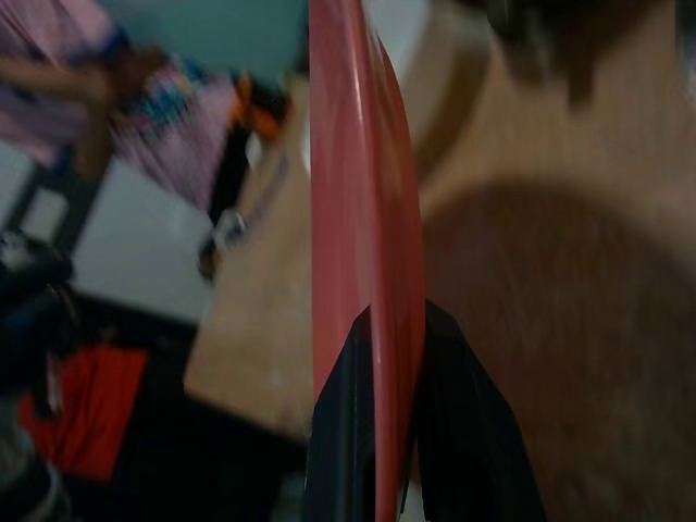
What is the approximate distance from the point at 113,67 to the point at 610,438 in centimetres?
105.2

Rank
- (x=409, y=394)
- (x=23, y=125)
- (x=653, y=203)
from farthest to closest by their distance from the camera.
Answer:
(x=23, y=125) → (x=653, y=203) → (x=409, y=394)

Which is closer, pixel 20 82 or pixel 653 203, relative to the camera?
pixel 653 203

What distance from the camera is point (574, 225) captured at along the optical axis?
0.570ft

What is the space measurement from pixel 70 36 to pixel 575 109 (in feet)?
3.411

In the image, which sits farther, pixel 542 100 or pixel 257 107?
pixel 257 107

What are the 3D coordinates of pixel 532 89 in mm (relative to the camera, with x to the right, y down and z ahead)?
(91, -81, 219)

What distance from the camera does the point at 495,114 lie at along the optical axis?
236 millimetres

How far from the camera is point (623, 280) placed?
0.150m

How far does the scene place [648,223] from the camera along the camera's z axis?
0.149 m

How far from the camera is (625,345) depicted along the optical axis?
0.142 metres

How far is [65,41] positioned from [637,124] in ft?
3.506

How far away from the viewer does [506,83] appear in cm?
23.6

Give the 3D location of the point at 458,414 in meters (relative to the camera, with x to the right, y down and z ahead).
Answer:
(0.017, 0.026, 0.070)

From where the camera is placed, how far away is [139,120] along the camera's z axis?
3.039ft

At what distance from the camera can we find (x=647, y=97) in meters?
0.165

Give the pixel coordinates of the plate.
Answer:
[364, 196]

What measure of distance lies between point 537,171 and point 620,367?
0.309ft
